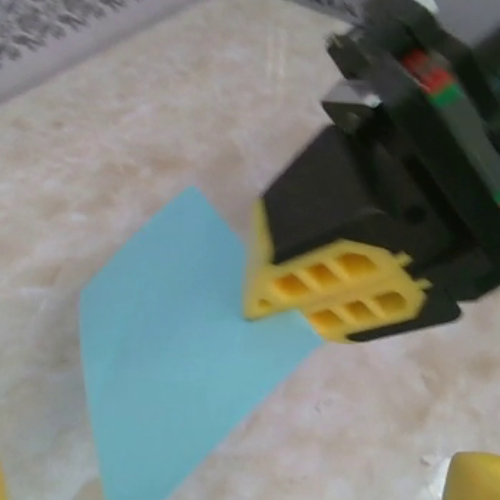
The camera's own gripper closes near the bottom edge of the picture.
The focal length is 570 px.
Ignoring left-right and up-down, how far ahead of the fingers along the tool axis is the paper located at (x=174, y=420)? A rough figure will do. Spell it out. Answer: eighty-four millimetres
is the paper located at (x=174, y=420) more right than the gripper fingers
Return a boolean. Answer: false
